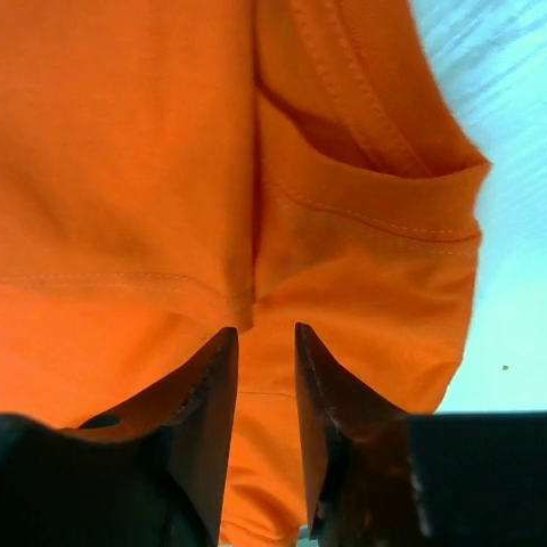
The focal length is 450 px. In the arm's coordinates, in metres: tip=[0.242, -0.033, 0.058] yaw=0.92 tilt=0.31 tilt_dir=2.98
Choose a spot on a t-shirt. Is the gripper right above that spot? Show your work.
T-shirt: at (148, 176)
Spot straight below the gripper: (277, 289)
Offset right in the image ≈ -0.044 m
Offset up in the image ≈ 0.042 m
Image right, in the arm's axes = (cos(yaw), sin(yaw)) = (cos(0.92), sin(0.92)) = (0.606, 0.796)
Image up, in the arm's axes = (-sin(yaw), cos(yaw)) = (-0.796, 0.606)
Move = offset right × image right + offset up × image up = -0.044 × (0.606, 0.796) + 0.042 × (-0.796, 0.606) = (-0.060, -0.010) m
Goal = tip + move = (0.242, -0.033) + (-0.060, -0.010) = (0.182, -0.043) m
Length of the move = √((-0.060)² + (-0.010)²) = 0.061 m
Lined up (within 0.02 m)? 0.061 ≥ 0.02, so no
